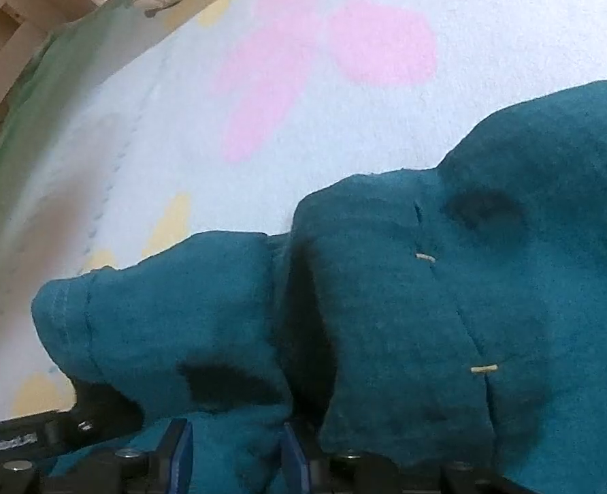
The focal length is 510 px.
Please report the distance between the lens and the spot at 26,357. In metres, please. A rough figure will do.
Roughly 0.31 metres

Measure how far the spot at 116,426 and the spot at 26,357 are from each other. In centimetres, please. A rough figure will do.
Roughly 17 centimetres

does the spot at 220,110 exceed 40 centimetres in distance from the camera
No

